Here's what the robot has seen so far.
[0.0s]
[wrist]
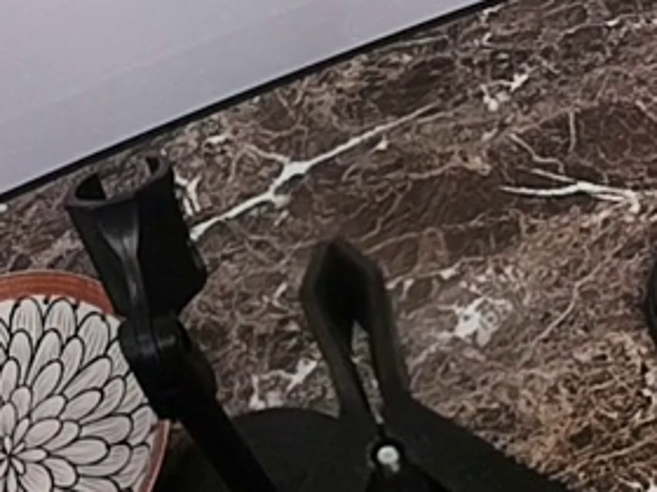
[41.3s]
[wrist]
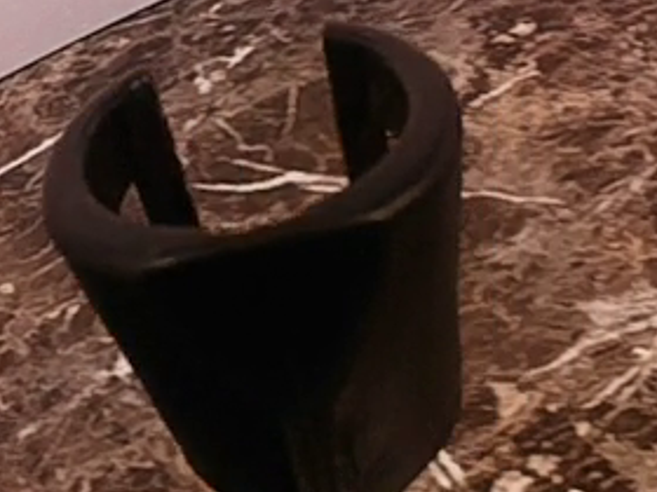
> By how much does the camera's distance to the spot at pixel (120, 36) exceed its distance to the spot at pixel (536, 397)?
~192 mm.
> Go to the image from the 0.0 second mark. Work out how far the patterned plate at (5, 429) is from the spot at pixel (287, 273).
~181 mm.
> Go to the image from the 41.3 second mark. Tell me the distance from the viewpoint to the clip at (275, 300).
~74 mm.
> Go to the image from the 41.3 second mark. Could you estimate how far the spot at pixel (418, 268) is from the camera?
~78 mm.
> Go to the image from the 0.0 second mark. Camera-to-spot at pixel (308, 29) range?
~578 mm.
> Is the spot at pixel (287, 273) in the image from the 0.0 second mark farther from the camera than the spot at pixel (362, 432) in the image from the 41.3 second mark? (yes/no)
Yes.
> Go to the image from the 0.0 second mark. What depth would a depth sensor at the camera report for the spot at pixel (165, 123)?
~588 mm.
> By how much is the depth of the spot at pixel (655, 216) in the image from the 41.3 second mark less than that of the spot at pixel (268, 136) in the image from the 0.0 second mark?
208 mm.
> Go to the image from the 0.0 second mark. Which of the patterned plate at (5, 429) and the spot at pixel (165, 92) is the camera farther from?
The spot at pixel (165, 92).
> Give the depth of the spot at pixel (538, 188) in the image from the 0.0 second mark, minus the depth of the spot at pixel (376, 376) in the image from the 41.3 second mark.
376 mm.
